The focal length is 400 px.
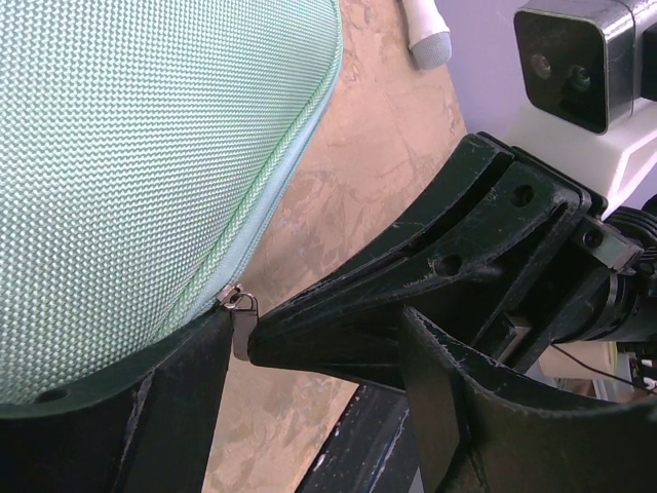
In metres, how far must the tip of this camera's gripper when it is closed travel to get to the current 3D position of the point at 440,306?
0.05

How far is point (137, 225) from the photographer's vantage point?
0.347 ft

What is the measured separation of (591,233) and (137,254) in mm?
143

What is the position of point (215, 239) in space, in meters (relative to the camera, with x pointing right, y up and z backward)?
(-0.040, 0.003, -0.133)

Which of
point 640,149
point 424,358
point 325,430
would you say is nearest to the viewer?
point 424,358

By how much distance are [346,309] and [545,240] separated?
72 mm

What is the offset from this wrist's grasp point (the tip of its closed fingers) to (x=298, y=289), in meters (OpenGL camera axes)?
(-0.018, -0.004, -0.138)

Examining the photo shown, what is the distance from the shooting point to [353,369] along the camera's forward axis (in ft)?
0.54

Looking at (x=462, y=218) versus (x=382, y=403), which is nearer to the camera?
(x=462, y=218)

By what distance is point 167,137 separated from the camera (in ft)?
0.38

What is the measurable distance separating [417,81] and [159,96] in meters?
0.45

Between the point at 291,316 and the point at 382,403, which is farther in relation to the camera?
the point at 382,403

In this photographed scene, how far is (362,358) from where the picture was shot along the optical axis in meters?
0.16

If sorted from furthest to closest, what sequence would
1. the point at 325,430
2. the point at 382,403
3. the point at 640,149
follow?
the point at 382,403 > the point at 325,430 > the point at 640,149

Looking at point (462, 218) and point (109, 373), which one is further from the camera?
point (462, 218)

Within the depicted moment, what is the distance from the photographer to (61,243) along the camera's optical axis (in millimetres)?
92

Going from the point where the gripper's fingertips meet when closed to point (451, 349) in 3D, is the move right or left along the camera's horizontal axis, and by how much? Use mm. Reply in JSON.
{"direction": "right", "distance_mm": 37}

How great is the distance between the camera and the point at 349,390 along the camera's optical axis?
31.5 cm

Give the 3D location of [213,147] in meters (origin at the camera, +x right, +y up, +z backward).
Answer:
(-0.039, 0.033, -0.129)

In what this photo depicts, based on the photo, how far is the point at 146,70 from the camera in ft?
0.37

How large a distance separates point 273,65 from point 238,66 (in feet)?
0.07

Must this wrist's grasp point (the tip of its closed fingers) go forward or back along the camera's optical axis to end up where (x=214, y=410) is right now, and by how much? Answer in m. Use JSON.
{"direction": "back", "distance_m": 0.022}

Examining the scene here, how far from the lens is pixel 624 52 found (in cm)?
11.7

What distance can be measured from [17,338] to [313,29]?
0.16m

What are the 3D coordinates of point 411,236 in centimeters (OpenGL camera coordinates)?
(2.9, 0.5, -15.3)

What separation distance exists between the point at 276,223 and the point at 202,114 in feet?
0.50

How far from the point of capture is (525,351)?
0.494ft
